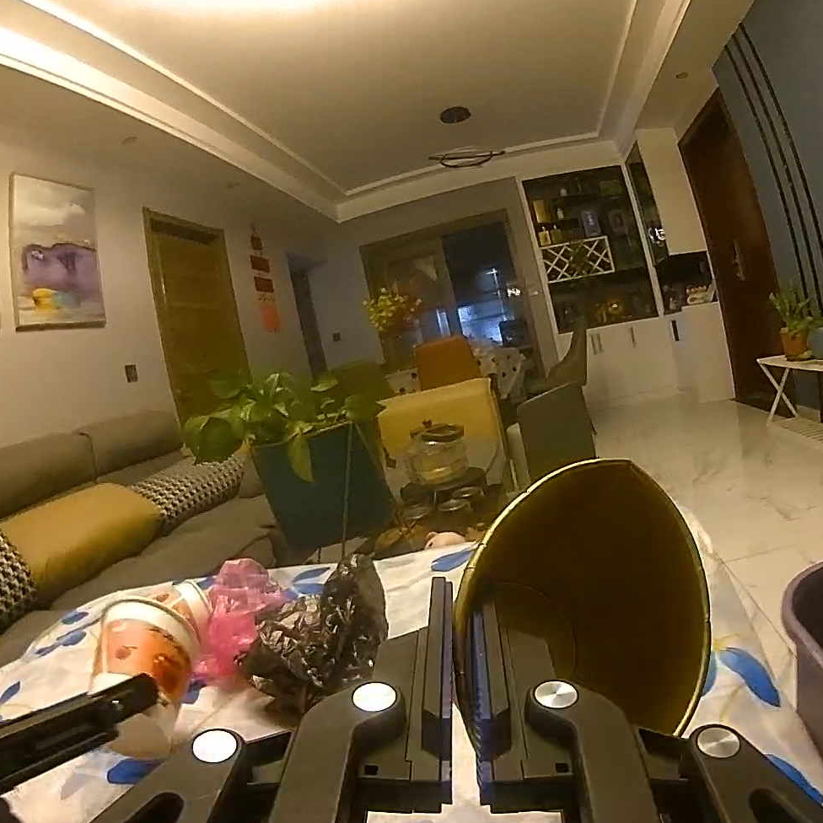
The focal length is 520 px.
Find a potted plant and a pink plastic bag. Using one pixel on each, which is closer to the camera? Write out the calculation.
Potted plant: pixel (310, 439), depth: about 63.4 cm
Pink plastic bag: pixel (244, 592), depth: about 38.1 cm
Comparison: 38.1 < 63.4
Closer to the camera: pink plastic bag
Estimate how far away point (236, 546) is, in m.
1.52
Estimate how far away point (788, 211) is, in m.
2.32
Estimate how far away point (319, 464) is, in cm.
65.4
